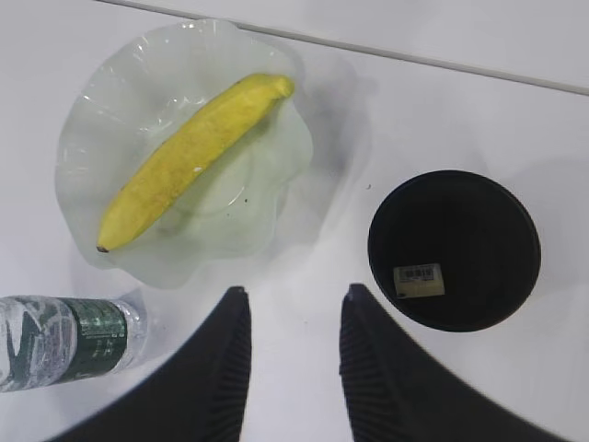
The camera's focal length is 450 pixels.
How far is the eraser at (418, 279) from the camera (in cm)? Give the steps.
Actual span ≈ 2.2 cm
Opposite edges: (417, 266), (420, 297)
Span in pixels = √((420 - 417)² + (297 - 266)²) = 31 px
Distance from the camera = focal length · actual span / span in pixels = 450 · 2.2 / 31 = 31.9 cm
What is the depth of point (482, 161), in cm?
33.6
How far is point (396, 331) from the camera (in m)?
0.092
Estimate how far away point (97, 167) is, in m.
0.400
